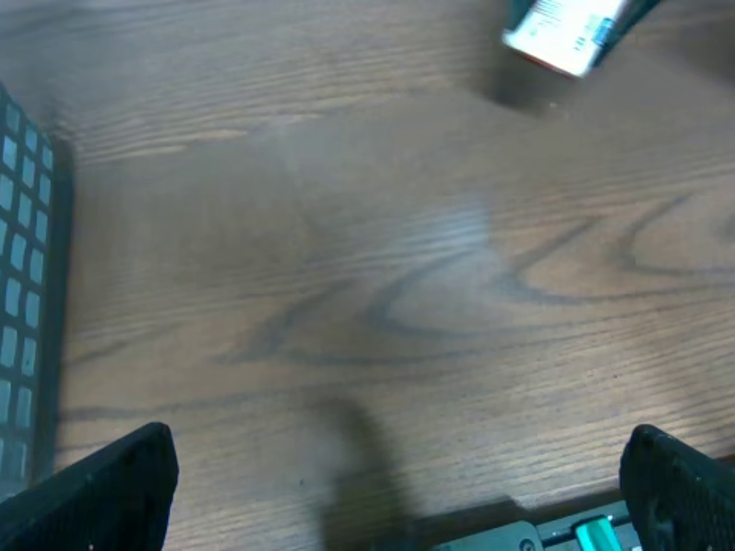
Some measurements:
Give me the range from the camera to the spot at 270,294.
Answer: 41.5cm
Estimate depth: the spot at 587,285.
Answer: 39.2cm
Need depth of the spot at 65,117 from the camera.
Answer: 51.8cm
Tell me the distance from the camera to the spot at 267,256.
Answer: 43.0cm
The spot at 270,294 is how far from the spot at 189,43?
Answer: 31.8cm
